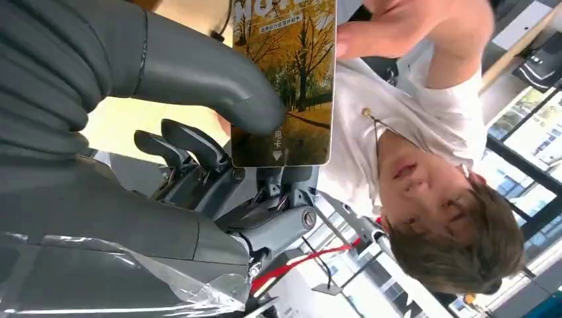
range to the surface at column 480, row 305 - 142 centimeters
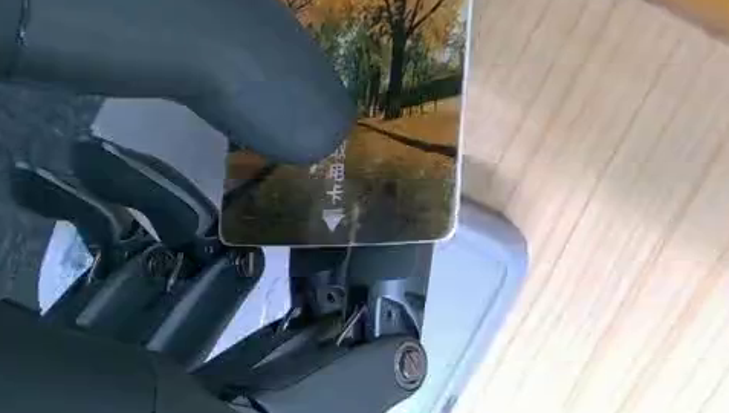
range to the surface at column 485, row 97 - 22 centimeters
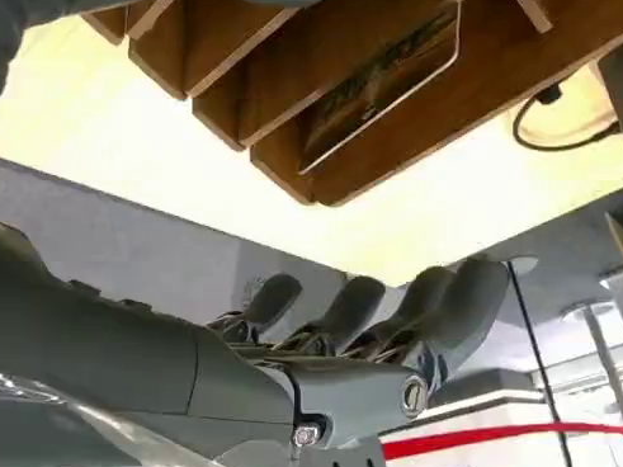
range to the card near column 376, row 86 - 16 centimeters
